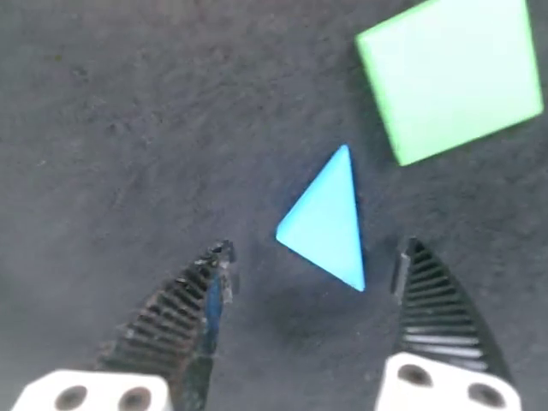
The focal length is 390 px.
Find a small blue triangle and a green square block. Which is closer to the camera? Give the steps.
Small blue triangle: pixel (320, 229), depth ≈ 12.0 cm
Green square block: pixel (449, 63), depth ≈ 9.5 cm
Compare the depths: 9.5 < 12.0
Closer: green square block
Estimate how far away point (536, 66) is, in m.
0.103
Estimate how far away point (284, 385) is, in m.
0.161
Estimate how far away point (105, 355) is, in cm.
8.3
